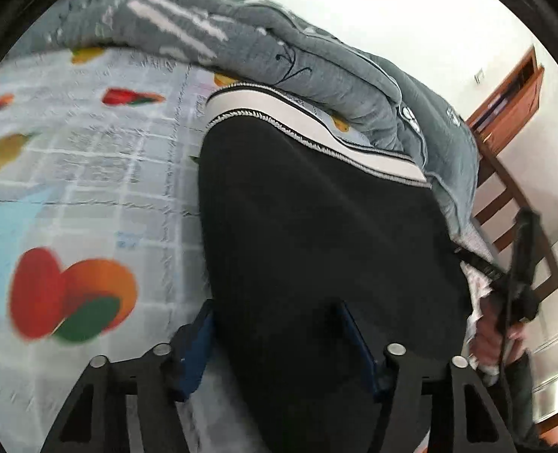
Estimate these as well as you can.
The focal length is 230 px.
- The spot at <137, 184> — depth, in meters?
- 0.138 m or so.
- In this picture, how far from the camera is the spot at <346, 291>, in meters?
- The depth is 0.126 m.
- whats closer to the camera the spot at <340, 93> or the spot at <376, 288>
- The spot at <376, 288> sits closer.
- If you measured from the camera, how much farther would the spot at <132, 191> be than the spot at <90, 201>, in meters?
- 0.022 m, approximately.
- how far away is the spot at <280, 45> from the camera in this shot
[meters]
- That's 0.295 m.
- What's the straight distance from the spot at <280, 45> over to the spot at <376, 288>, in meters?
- Around 0.378 m.
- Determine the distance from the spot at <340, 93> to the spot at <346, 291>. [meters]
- I'd say 0.399 m.
